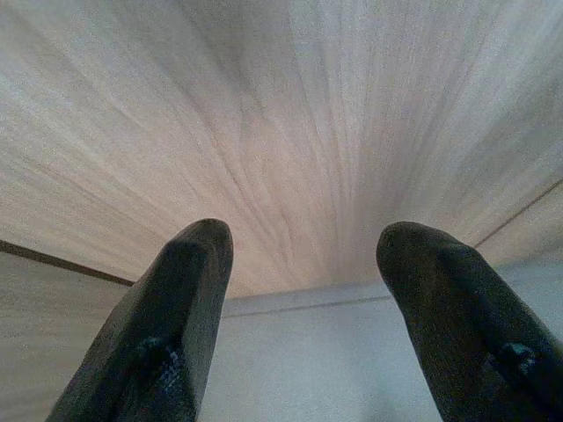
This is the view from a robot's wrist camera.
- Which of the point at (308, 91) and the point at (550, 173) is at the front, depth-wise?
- The point at (308, 91) is the nearer one.
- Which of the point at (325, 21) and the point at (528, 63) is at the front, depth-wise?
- The point at (325, 21) is the nearer one.
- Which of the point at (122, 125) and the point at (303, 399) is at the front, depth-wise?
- The point at (122, 125) is the nearer one.
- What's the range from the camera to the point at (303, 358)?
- Maybe 665 mm.
